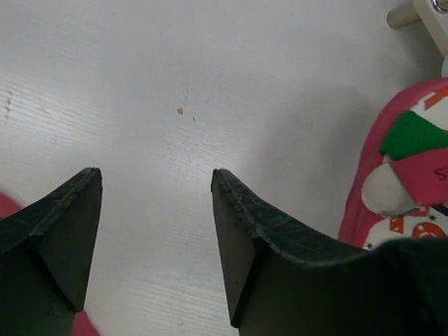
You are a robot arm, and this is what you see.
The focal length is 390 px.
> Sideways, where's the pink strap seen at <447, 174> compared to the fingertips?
right: 21.1 centimeters
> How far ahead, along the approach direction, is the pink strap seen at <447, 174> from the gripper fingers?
7.2 centimeters
